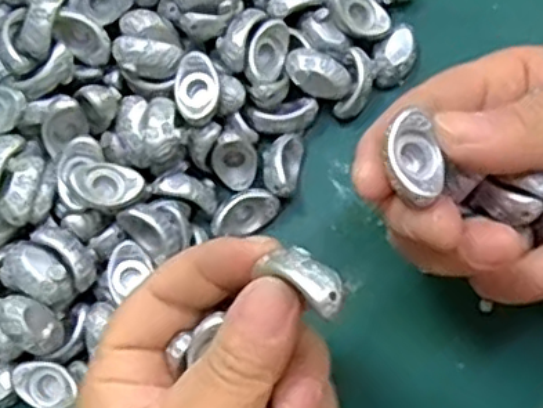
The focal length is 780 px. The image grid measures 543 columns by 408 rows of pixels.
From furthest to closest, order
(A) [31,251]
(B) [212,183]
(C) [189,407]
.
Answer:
(B) [212,183] > (A) [31,251] > (C) [189,407]

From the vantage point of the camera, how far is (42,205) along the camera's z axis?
0.283 meters

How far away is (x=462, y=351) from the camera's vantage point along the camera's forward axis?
11.60 inches

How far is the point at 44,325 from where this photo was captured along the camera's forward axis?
0.271m

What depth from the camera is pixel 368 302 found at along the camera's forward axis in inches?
11.85

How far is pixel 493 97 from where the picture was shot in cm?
24.2

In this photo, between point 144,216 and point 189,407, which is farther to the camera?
point 144,216

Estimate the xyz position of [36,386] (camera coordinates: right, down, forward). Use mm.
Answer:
(-84, 65, 277)

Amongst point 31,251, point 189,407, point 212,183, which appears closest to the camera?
point 189,407

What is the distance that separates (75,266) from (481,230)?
0.140m

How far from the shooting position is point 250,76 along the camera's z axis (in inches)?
11.95

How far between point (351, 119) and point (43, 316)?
14.0 centimetres

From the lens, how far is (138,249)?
0.284 m

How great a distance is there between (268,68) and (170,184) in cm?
6.2

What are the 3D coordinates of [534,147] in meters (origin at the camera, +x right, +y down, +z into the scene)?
(0.072, -0.016, 0.218)

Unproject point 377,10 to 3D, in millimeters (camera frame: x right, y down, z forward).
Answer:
(42, -77, 314)

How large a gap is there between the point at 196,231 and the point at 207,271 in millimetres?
78

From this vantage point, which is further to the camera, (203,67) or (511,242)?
(203,67)

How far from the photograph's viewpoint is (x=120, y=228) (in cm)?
28.7

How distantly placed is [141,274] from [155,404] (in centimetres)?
8.0

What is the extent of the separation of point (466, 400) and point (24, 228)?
17.5cm

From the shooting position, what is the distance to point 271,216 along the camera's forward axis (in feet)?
0.982

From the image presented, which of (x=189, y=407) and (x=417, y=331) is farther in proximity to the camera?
(x=417, y=331)
